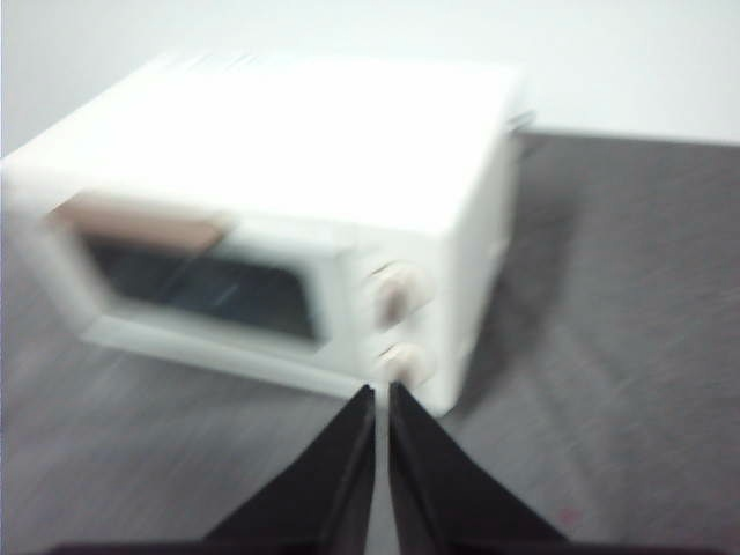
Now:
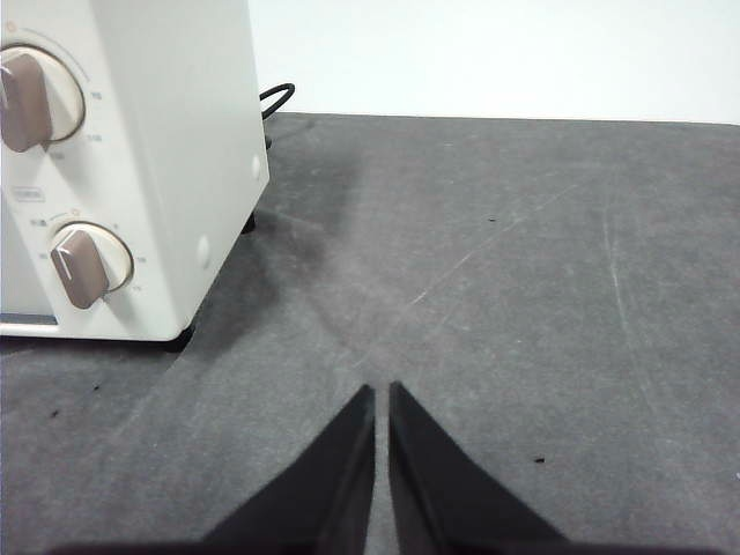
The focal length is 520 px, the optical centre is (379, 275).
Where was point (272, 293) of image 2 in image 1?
[501, 359]
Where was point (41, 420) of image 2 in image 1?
hidden
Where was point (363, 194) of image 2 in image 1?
[578, 250]
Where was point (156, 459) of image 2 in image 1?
hidden
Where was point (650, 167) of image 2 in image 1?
out of view
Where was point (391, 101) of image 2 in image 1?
[613, 123]
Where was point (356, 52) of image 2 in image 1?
[584, 79]
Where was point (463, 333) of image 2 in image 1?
[661, 430]
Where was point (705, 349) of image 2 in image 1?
out of view
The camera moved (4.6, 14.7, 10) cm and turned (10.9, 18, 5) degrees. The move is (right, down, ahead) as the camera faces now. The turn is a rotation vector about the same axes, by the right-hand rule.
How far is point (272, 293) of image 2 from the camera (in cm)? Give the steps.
Match in image 1: (501, 359)
Lens distortion: small
Without the rotation = (501, 359) rotated by (-10.9, -18, -5) degrees = (348, 458)
Parallax in y = 458 - 293 = 165 px
Pixels from centre = 458 - 275 = 183 px
Depth = (focal length * move down - pixels from centre * move ahead) / parallax = (520 * 14.7 - 183 * 10) / 165 = (7644 - 1830) / 165 = 5814 / 165 = 35.2 cm
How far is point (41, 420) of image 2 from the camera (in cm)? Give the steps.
Match in image 1: hidden, so can't triangulate
Depth ~ 26.1 cm
